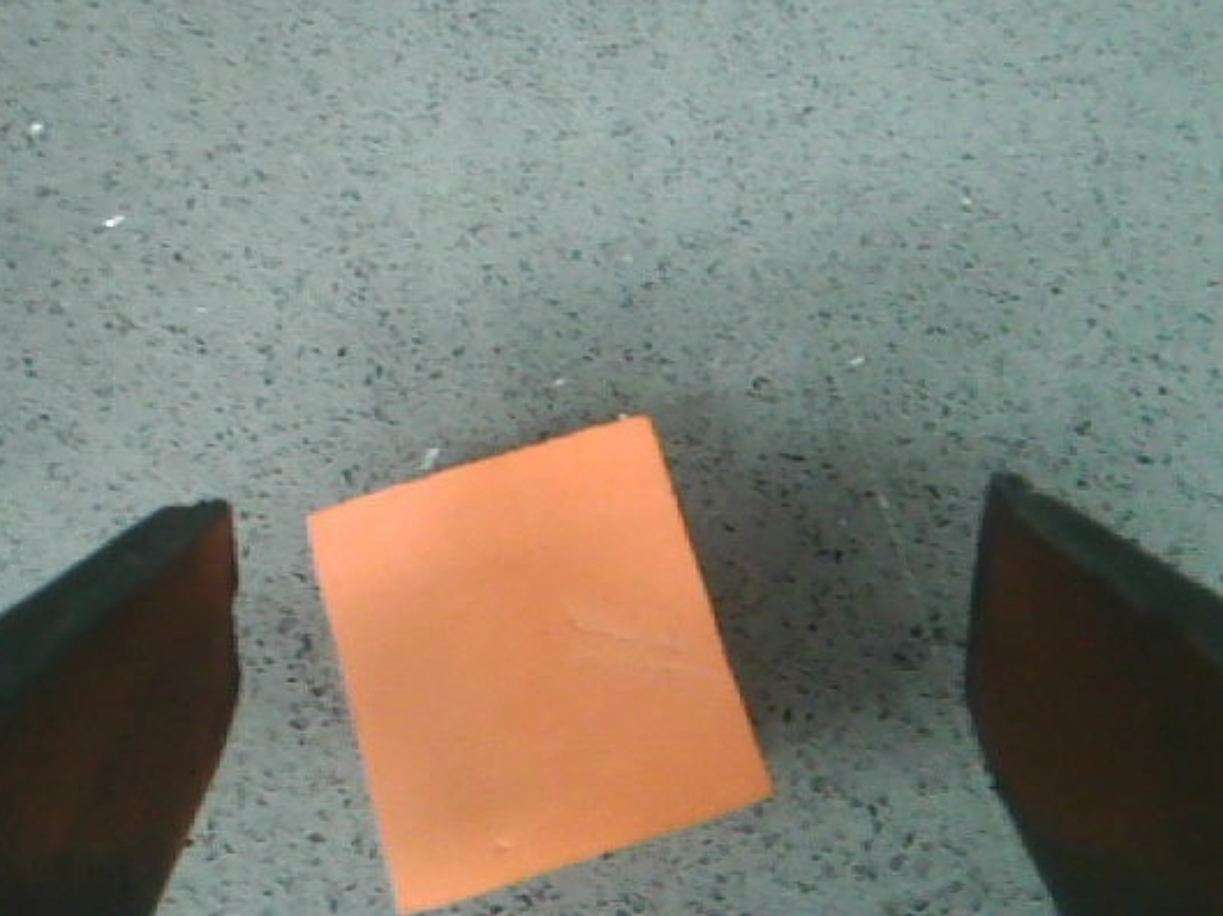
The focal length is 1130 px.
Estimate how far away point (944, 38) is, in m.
0.293
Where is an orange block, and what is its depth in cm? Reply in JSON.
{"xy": [546, 708], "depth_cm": 17.4}
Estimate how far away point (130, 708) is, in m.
0.086
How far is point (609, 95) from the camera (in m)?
0.286
